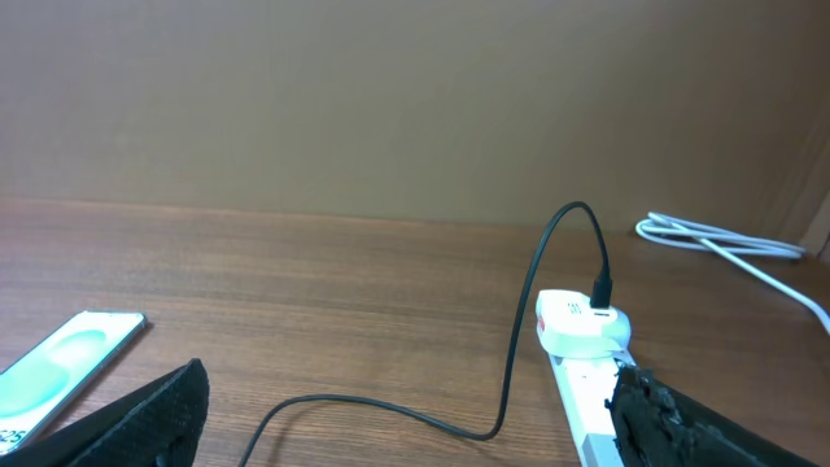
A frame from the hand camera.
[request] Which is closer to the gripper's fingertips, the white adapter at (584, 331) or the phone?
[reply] white adapter
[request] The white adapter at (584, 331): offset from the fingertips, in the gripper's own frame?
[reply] 5.3 inches right / 5.4 inches down / 7.8 inches forward
